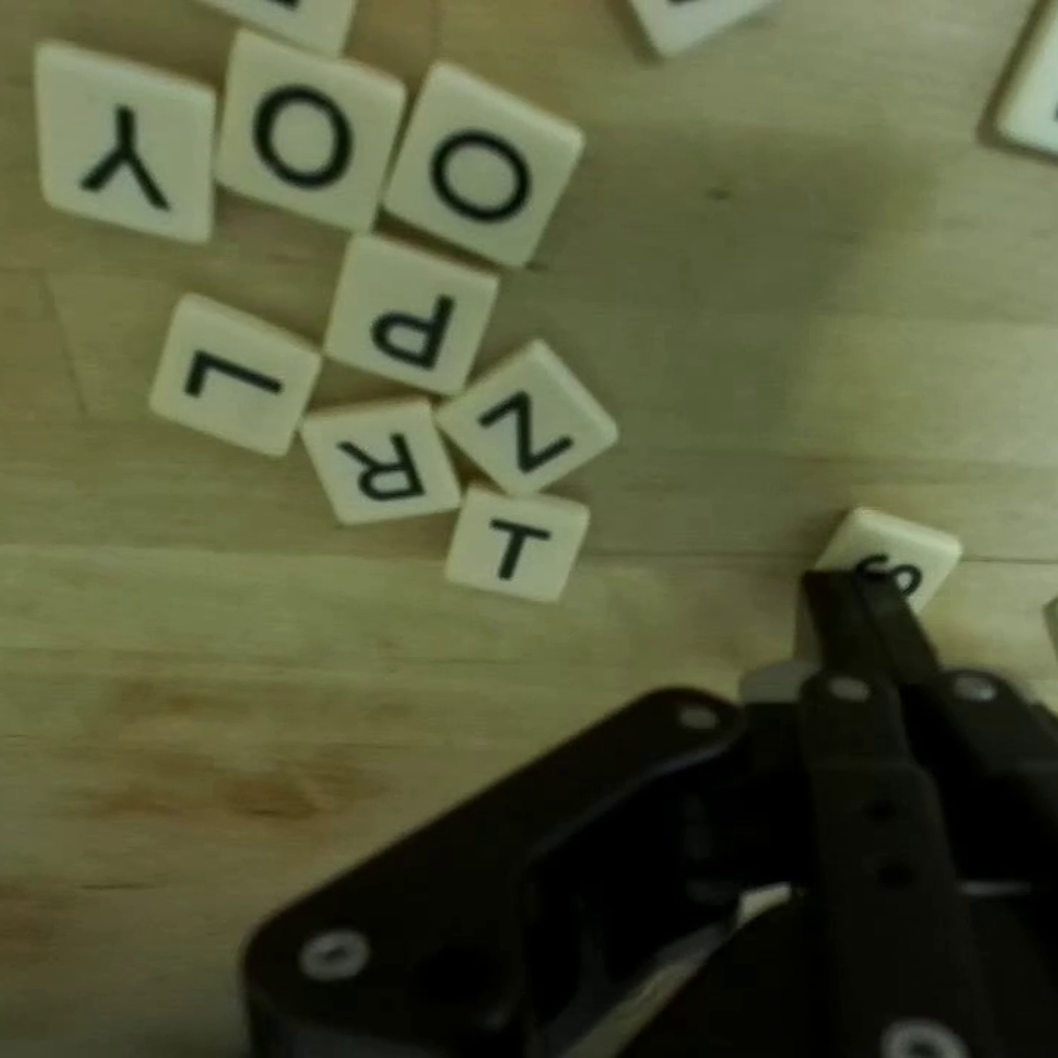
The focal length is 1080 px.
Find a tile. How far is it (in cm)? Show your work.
Position in the image: (127, 115)
Edge pixels: (104, 221), (142, 65)
Apparent span = √((142 − 104)² + (221 − 65)²) = 161 px
Real span ≈ 1.9 cm
Depth = focal length × real span ÷ apparent span = 1080 × 1.9 ÷ 161 = 12.7 cm
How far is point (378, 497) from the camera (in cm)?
15.5
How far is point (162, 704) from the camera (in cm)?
19.0
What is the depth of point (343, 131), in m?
0.121
